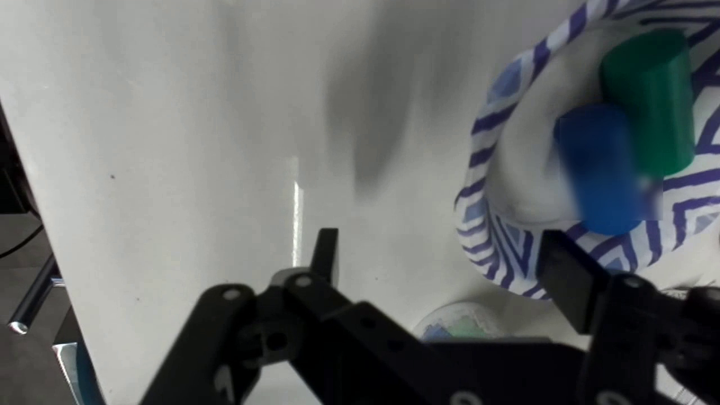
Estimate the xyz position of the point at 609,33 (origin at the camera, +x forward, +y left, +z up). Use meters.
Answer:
(0.177, -0.106, 0.073)

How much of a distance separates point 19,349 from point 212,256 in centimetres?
151.4

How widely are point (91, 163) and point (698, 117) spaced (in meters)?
0.275

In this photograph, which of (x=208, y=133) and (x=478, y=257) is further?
(x=478, y=257)

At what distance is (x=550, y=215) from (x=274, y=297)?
0.555 feet

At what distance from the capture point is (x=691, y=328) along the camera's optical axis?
0.111 m

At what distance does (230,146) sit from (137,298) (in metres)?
0.088

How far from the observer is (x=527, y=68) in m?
0.140

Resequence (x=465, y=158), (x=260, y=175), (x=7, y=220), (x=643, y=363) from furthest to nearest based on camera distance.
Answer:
(x=7, y=220) > (x=465, y=158) > (x=260, y=175) > (x=643, y=363)

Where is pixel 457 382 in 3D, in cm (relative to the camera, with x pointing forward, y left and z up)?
(7.2, -1.7, -3.1)

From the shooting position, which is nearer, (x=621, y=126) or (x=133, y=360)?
(x=621, y=126)

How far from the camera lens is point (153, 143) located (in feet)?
0.515

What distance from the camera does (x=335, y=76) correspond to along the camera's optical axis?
0.526 feet

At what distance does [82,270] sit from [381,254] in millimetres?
135

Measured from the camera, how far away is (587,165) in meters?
0.190

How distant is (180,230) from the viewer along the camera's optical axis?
17.9 centimetres

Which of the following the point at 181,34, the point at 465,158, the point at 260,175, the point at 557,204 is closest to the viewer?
the point at 181,34

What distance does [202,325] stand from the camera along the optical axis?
0.097m

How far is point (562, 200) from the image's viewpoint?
8.77 inches

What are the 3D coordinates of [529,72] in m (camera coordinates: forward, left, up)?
(0.141, -0.057, 0.045)

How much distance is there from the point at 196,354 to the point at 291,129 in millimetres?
101

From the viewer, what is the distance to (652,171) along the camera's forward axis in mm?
193

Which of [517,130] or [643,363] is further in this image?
[517,130]
